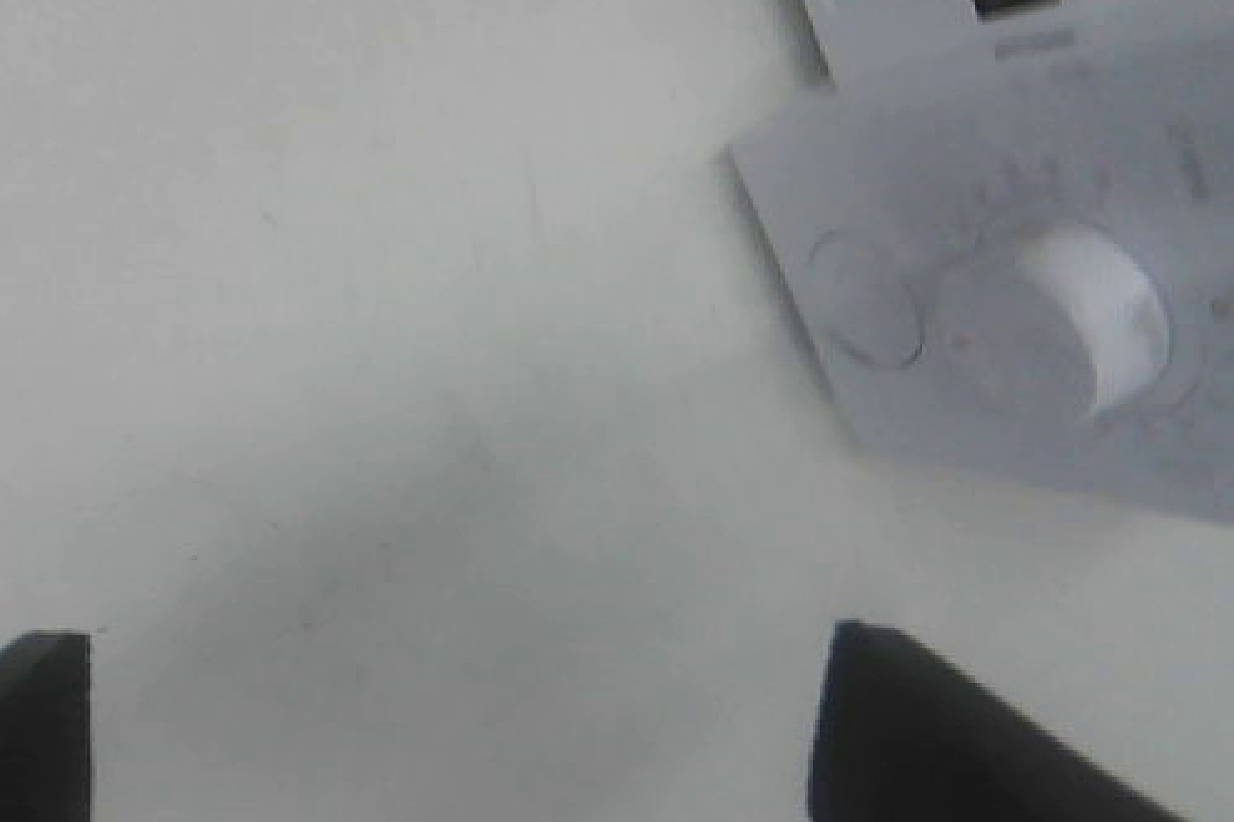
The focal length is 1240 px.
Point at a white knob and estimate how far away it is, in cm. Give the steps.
Location: (1093, 322)
Edge pixels: (964, 370), (1147, 278)
Span in the image = sqrt((1147 - 964)^2 + (370 - 278)^2) = 205 px
Real span: about 3.7 cm
Distance = focal length * real span / span in the image = 1240 * 3.7 / 205 = 22.4 cm
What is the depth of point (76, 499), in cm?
28.4
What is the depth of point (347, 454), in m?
0.304
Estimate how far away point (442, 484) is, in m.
0.312
